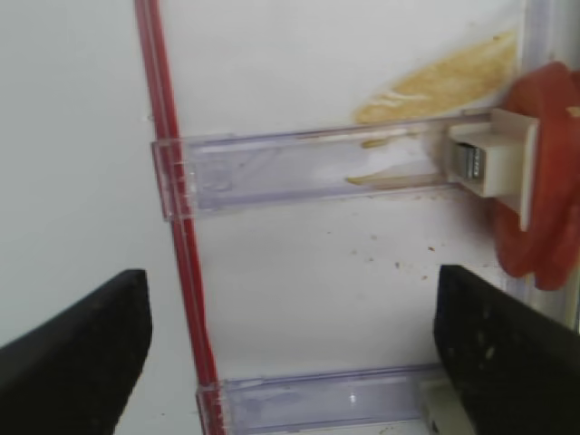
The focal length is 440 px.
I need the offset from my fingertips to the tomato slice at column 546, row 95 along my own left/right, up/down and forward/back axes. 0.092 metres right; 0.045 metres up; 0.060 metres forward
